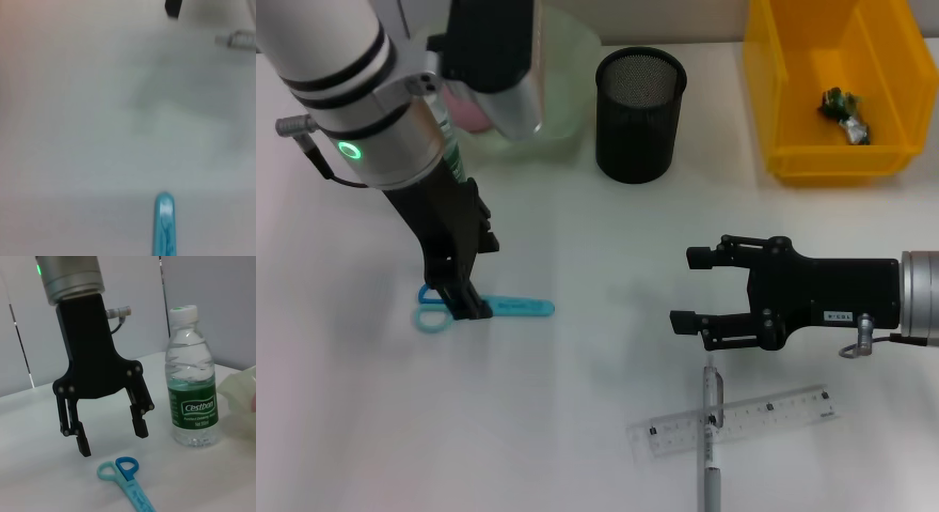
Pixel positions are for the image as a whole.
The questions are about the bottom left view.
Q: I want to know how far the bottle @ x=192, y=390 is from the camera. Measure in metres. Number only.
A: 0.391
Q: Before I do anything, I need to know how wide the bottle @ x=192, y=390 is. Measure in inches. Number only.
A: 2.3
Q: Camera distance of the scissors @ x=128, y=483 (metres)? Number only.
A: 0.369
